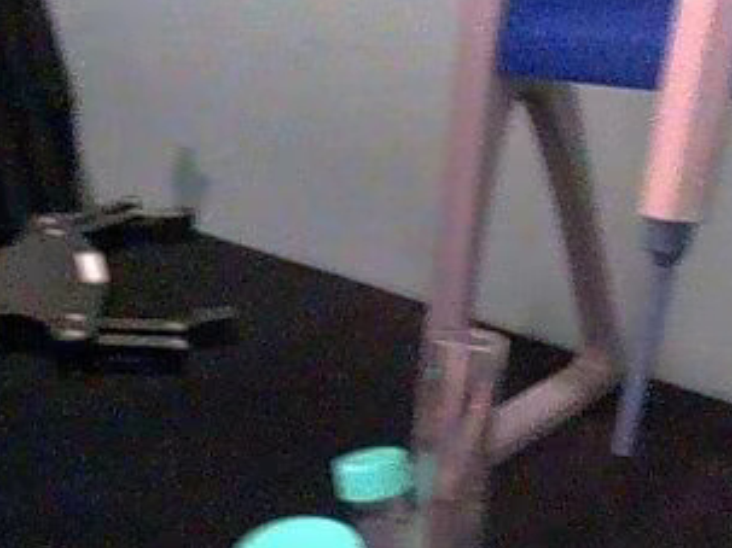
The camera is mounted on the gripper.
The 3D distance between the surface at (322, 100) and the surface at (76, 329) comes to 15in.
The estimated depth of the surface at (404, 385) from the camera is 24in.
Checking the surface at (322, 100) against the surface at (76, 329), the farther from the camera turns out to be the surface at (322, 100).
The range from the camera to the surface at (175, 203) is 38in.
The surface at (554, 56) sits 16in from the camera.
